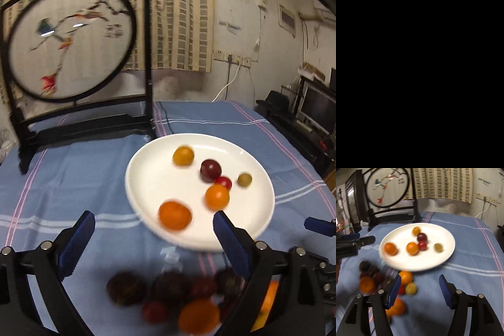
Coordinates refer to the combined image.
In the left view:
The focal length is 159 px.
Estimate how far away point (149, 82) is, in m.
0.30
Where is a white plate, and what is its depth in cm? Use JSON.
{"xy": [145, 165], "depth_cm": 28.8}
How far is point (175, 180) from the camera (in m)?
0.28
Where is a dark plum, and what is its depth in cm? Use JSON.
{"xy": [210, 170], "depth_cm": 25.2}
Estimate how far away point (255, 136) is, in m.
0.41
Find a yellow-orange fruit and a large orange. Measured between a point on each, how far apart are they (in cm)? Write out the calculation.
Yellow-orange fruit: at (183, 155), depth ≈ 28.9 cm
Large orange: at (175, 216), depth ≈ 18.3 cm
Difference in the image plane ≈ 8.6 cm
Depth difference = 28.9 − 18.3 = 10.6 cm
Distance = √(difference in the image plane² + depth difference²) = √(8.6² + 10.6²) = 13.6 cm
